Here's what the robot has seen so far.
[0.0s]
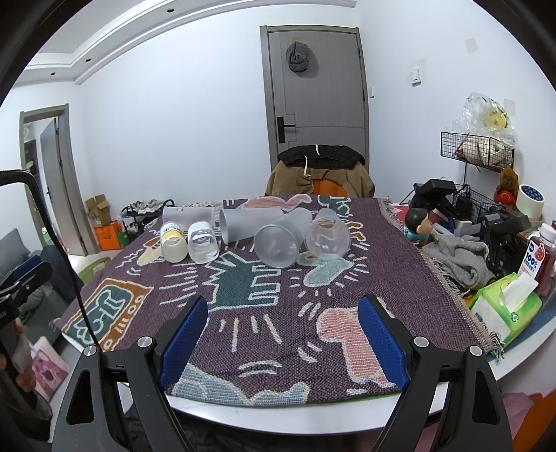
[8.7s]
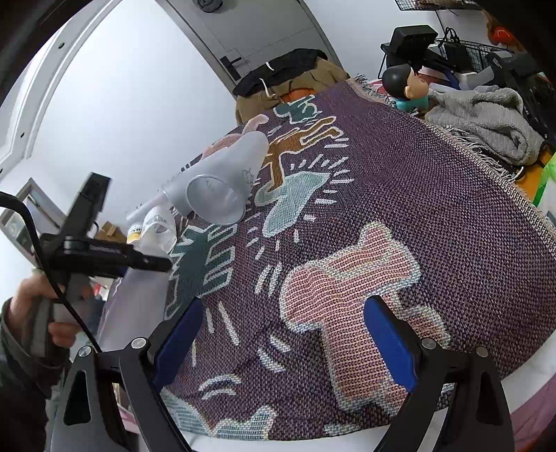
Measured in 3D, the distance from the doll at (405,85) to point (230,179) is 27.8cm.
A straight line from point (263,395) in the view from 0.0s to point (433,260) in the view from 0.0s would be 37.9cm long.
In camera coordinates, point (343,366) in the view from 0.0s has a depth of 20.6cm.
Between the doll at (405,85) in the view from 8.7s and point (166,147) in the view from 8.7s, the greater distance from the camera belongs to point (166,147) in the view from 8.7s.
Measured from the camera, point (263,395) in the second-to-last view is 18.1cm away.
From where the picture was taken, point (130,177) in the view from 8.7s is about 183.4cm away.
